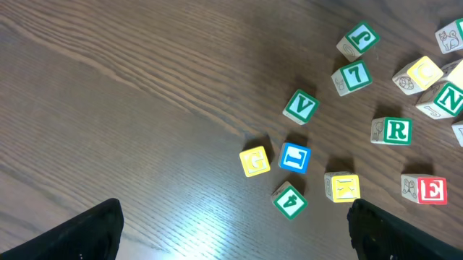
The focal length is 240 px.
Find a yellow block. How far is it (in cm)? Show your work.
Position in the image: (255, 161)
Edges: (242, 165), (267, 157)
Size in the image = sqrt((267 - 242)^2 + (165 - 157)^2) = 26 px
Actual size: about 3.0 cm
Depth = focal length * actual size / size in the image = 240 * 3.0 / 26 = 27.7 cm
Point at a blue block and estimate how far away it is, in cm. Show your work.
Position in the image: (294, 157)
Edges: (281, 154), (308, 161)
Size in the image = sqrt((308 - 281)^2 + (161 - 154)^2) = 28 px
Actual size: about 3.2 cm
Depth = focal length * actual size / size in the image = 240 * 3.2 / 28 = 27.4 cm
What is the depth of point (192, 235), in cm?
30.8
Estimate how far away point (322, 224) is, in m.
0.294
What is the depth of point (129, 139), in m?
0.322
